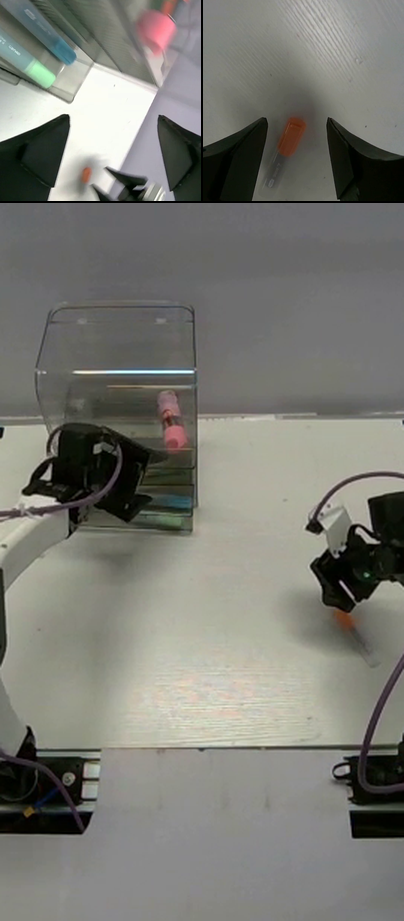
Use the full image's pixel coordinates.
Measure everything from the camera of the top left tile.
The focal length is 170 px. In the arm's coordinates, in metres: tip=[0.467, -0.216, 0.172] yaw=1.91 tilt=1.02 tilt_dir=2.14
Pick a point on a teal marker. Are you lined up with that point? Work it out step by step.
Teal marker: at (14, 55)
Spot straight below the gripper: (17, 73)
Offset right in the picture ≈ -0.001 m
Offset up in the picture ≈ 0.029 m
Picture right, in the arm's axes = (cos(yaw), sin(yaw)) = (cos(1.91), sin(1.91)) = (-0.333, 0.943)
Picture up, in the arm's axes = (-sin(yaw), cos(yaw)) = (-0.943, -0.333)
Move = offset right × picture right + offset up × picture up = -0.001 × (-0.333, 0.943) + 0.029 × (-0.943, -0.333) = (-0.027, -0.011) m
Target = tip + move = (0.467, -0.216) + (-0.027, -0.011) = (0.440, -0.227) m
Length of the move = √((-0.027)² + (-0.011)²) = 0.029 m
Lined up (within 0.02 m)? 0.029 ≥ 0.02, so no
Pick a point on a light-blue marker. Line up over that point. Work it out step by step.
Light-blue marker: at (36, 29)
Spot straight below the gripper: (17, 73)
Offset right in the picture ≈ 0.034 m
Offset up in the picture ≈ 0.047 m
Picture right, in the arm's axes = (cos(yaw), sin(yaw)) = (cos(1.91), sin(1.91)) = (-0.333, 0.943)
Picture up, in the arm's axes = (-sin(yaw), cos(yaw)) = (-0.943, -0.333)
Move = offset right × picture right + offset up × picture up = 0.034 × (-0.333, 0.943) + 0.047 × (-0.943, -0.333) = (-0.056, 0.016) m
Target = tip + move = (0.467, -0.216) + (-0.056, 0.016) = (0.411, -0.200) m
Length of the move = √((-0.056)² + 0.016²) = 0.058 m
Lined up already (within 0.02 m)? 0.058 ≥ 0.02, so no
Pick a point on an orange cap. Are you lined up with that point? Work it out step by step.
Orange cap: at (86, 175)
Spot straight below the gripper: (17, 73)
Offset right in the picture ≈ 0.057 m
Offset up in the picture ≈ -0.361 m
Picture right, in the arm's axes = (cos(yaw), sin(yaw)) = (cos(1.91), sin(1.91)) = (-0.333, 0.943)
Picture up, in the arm's axes = (-sin(yaw), cos(yaw)) = (-0.943, -0.333)
Move = offset right × picture right + offset up × picture up = 0.057 × (-0.333, 0.943) + (-0.361) × (-0.943, -0.333) = (0.321, 0.174) m
Target = tip + move = (0.467, -0.216) + (0.321, 0.174) = (0.788, -0.042) m
Length of the move = √(0.321² + 0.174²) = 0.365 m
Lined up (within 0.02 m)? 0.365 ≥ 0.02, so no
